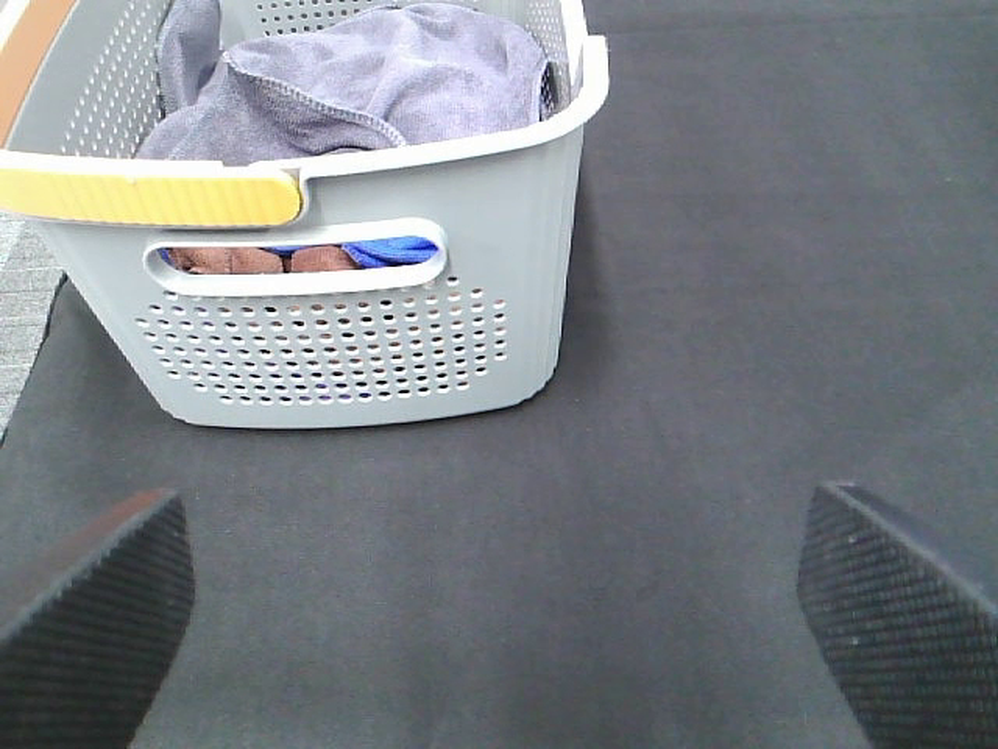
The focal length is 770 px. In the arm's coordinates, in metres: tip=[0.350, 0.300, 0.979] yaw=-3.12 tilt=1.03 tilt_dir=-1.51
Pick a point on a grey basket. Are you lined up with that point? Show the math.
Grey basket: pixel (452, 155)
Where the gripper would land if lowered vertically: below the picture
Gap right in the picture ≈ -0.017 m
Gap up in the picture ≈ 0.175 m
Picture right, in the arm's axes = (cos(yaw), sin(yaw)) = (cos(-3.12), sin(-3.12)) = (-1.000, -0.022)
Picture up, in the arm's axes = (-sin(yaw), cos(yaw)) = (0.022, -1.000)
Move = gap right × picture right + gap up × picture up = -0.017 × (-1.000, -0.022) + 0.175 × (0.022, -1.000) = (0.021, -0.175) m
New position = tip + move = (0.350, 0.300) + (0.021, -0.175) = (0.371, 0.125) m
Length of the move = √(0.021² + (-0.175)²) = 0.176 m
Lined up (within 0.02 m)? 0.176 ≥ 0.02, so no
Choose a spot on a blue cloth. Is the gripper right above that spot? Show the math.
Blue cloth: pixel (390, 250)
Where the gripper would land if lowered vertically: below the picture
Gap right in the picture ≈ -0.063 m
Gap up in the picture ≈ 0.246 m
Picture right, in the arm's axes = (cos(yaw), sin(yaw)) = (cos(-3.12), sin(-3.12)) = (-1.000, -0.022)
Picture up, in the arm's axes = (-sin(yaw), cos(yaw)) = (0.022, -1.000)
Move = gap right × picture right + gap up × picture up = -0.063 × (-1.000, -0.022) + 0.246 × (0.022, -1.000) = (0.068, -0.245) m
New position = tip + move = (0.350, 0.300) + (0.068, -0.245) = (0.418, 0.055) m
Length of the move = √(0.068² + (-0.245)²) = 0.254 m
Lined up (within 0.02 m)? 0.254 ≥ 0.02, so no
